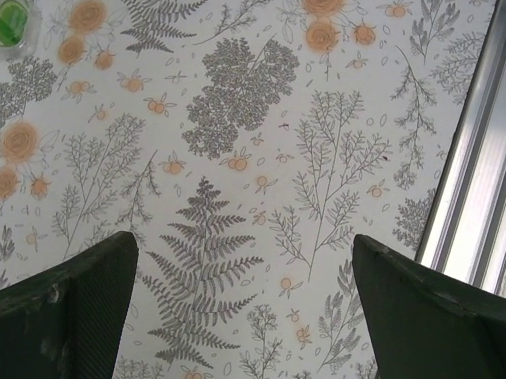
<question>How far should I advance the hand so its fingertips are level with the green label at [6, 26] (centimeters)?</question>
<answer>Around 26.6 cm forward.</answer>
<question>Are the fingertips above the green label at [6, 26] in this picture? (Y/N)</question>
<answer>N.</answer>
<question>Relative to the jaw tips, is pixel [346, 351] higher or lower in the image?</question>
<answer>In the image, pixel [346, 351] appears lower than the jaw tips.</answer>
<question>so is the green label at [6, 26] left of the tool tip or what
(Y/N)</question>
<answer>Y</answer>
